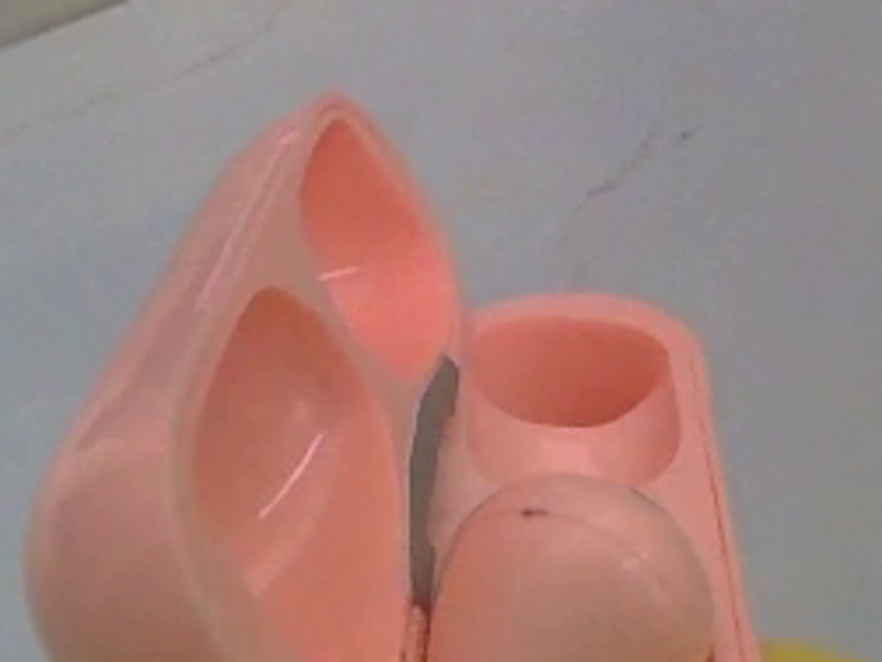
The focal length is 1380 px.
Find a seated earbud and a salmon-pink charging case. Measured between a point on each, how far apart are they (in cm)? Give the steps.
Seated earbud: pixel (568, 639), depth ≈ 6.9 cm
Salmon-pink charging case: pixel (218, 534), depth ≈ 6.1 cm
Difference across the image ≈ 1.7 cm
Depth difference = 6.9 - 6.1 = 0.8 cm
Straight-line distance = √(difference across the image² + depth difference²) = √(1.7² + 0.8²) = 1.9 cm
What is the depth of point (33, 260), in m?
0.42
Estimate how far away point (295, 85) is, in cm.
50.0
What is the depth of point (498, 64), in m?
0.51
